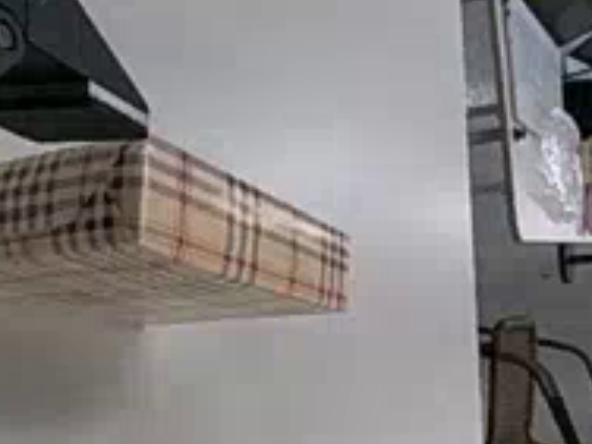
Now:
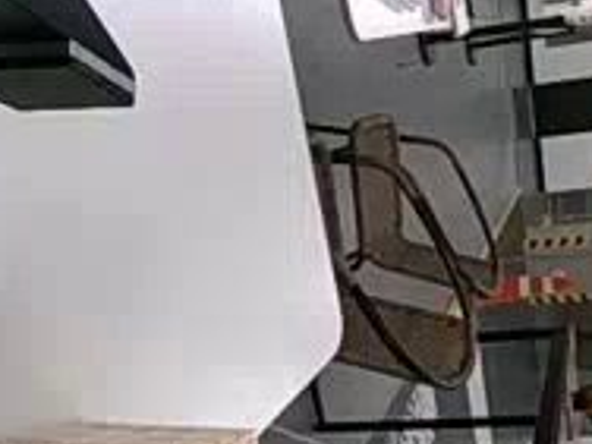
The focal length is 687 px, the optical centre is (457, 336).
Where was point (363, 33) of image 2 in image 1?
[525, 234]
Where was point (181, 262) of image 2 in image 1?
[352, 398]
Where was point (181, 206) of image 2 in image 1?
[361, 344]
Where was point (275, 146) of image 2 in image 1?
[449, 308]
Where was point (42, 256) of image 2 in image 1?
[238, 362]
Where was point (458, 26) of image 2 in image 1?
out of view
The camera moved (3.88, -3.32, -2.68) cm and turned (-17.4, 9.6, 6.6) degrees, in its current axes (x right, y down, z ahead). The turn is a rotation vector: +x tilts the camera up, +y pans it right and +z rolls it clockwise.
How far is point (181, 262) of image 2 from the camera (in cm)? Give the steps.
Match in image 1: (352, 398)
Lens distortion: small
With the camera's turn undone = (352, 398) rotated by (17.4, -9.6, -6.6) degrees = (222, 205)
Parallax in y = 205 - 262 = -57 px
Pixels from centre = 205 - 336 = -131 px
Depth = (focal length * move down - pixels from centre * move ahead) / parallax = (687 * (-3.32) - (-131) * (-2.68)) / (-57) = (-2280.84 - 351.08) / (-57) = -2631.92 / (-57) = 46.2 cm
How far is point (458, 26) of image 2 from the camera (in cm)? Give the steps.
Match in image 1: out of view, so can't triangulate
Estimated depth: about 187.7 cm
